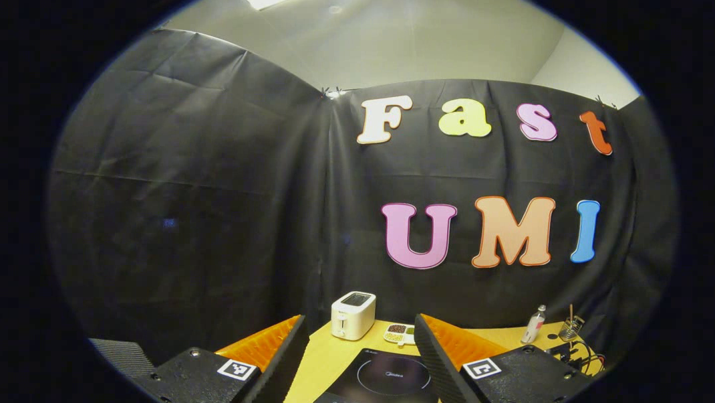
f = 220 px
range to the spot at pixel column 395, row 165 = 35.0 in.
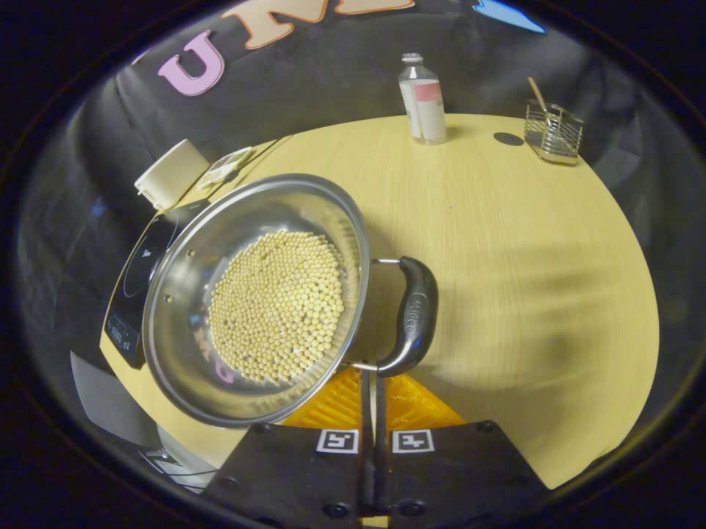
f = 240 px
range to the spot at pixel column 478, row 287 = 7.4 in.
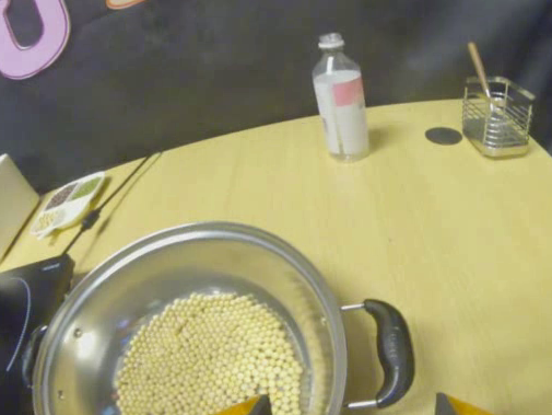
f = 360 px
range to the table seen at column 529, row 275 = 10.0 in.
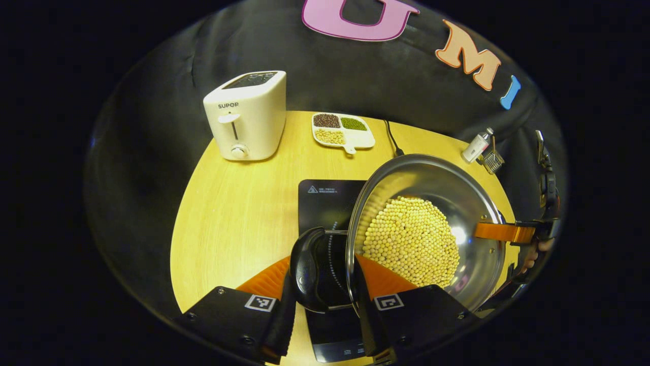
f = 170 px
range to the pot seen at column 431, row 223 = 7.8 in.
